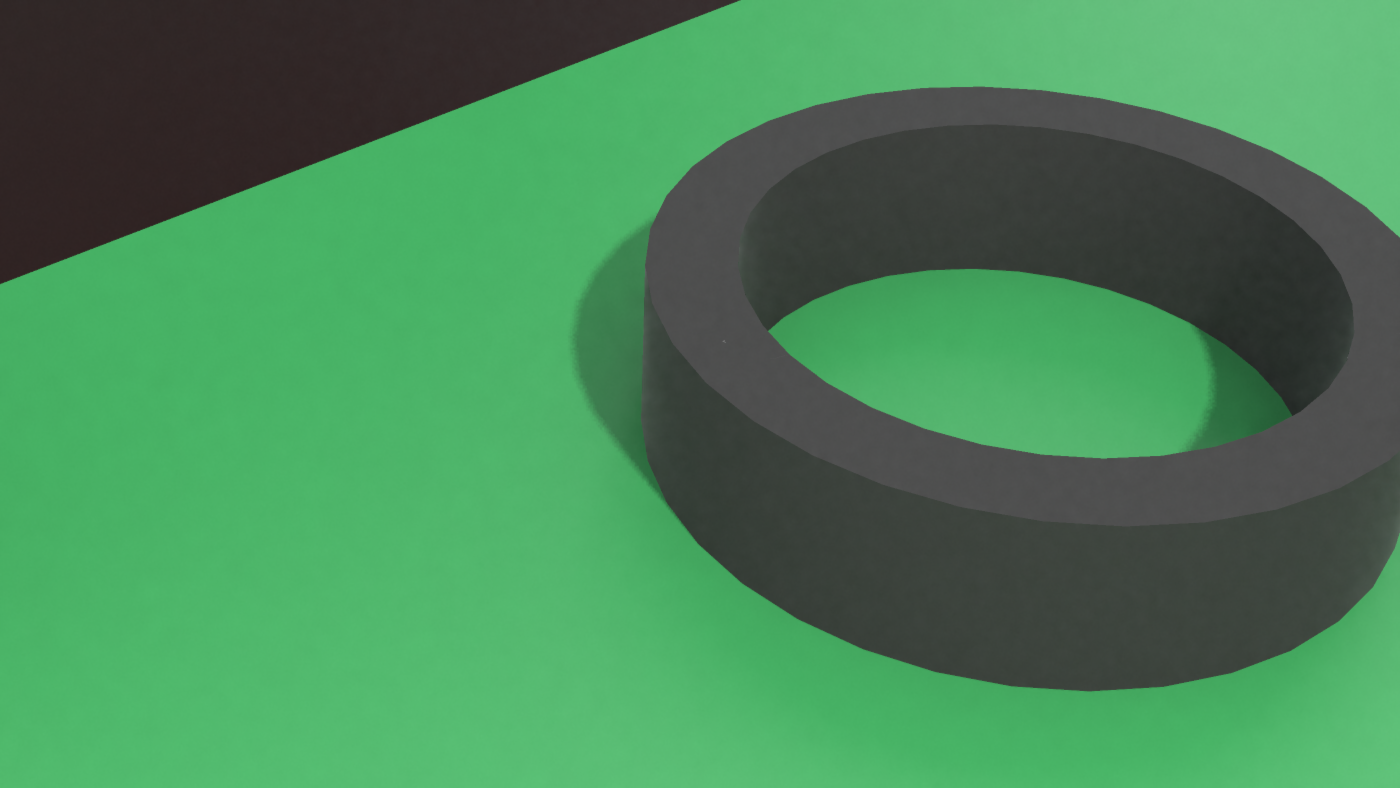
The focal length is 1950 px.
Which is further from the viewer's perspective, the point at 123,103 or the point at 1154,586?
the point at 123,103

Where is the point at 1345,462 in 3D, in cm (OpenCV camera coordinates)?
(7.1, 0.8, 21.4)

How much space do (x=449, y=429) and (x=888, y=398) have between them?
0.192ft

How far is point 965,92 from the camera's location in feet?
0.923

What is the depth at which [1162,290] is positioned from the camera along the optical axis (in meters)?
0.279

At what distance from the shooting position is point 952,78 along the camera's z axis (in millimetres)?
338

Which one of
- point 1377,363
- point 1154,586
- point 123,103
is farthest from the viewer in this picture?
point 123,103

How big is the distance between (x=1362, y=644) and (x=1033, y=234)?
83 millimetres

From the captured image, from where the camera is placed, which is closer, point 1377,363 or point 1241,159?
point 1377,363

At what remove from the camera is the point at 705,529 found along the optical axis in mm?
233

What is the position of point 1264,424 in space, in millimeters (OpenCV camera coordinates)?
(75, 4, 259)

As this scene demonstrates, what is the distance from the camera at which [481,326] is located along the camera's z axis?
0.889ft

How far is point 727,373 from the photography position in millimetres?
223

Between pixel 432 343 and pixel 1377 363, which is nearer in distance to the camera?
pixel 1377 363

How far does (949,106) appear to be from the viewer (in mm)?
278

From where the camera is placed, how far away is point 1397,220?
11.98 inches

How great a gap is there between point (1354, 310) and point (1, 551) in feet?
0.542

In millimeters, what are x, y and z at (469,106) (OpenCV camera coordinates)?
(-38, -48, 323)

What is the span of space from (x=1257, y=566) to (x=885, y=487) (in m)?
0.042

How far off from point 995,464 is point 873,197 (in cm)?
7.4

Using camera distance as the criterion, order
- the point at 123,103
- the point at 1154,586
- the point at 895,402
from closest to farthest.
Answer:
the point at 1154,586, the point at 895,402, the point at 123,103

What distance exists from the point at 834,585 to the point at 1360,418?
0.062 metres

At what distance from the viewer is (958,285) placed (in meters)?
0.284
